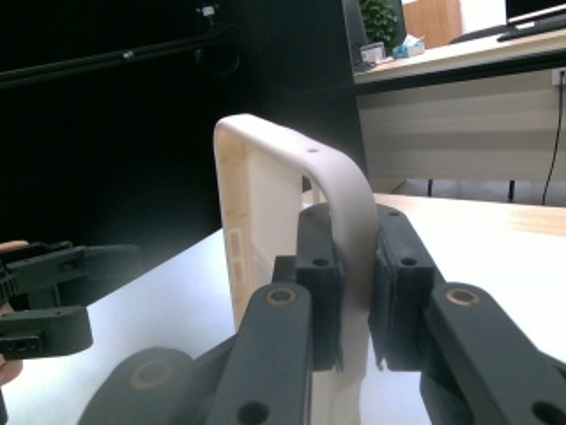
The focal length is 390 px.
<question>The point at (195, 75) or the point at (45, 376), farther from camera?</question>
<answer>The point at (195, 75)</answer>
<question>More than 260 cm between the camera and the point at (367, 87)? Reply YES or NO.</question>
<answer>NO</answer>
<question>How far is the point at (52, 119) from me, looking through this camera?</question>
<answer>Roughly 117.2 cm</answer>
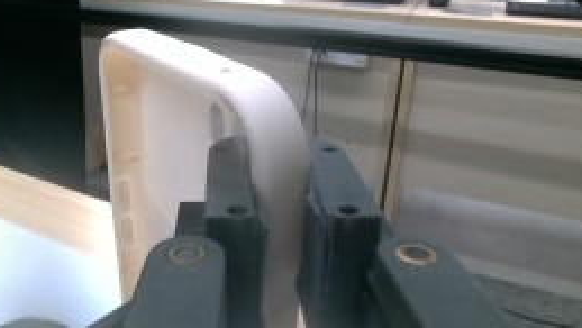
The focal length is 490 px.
<question>The point at (261, 122) or the point at (538, 115), farther from camera?</question>
<answer>The point at (538, 115)</answer>
<question>More than 200 cm between the camera and the point at (41, 162)? Reply YES or NO.</question>
<answer>NO</answer>
<question>How far is the point at (205, 19) from me, looking through this camera?</question>
<answer>Roughly 110.8 cm</answer>
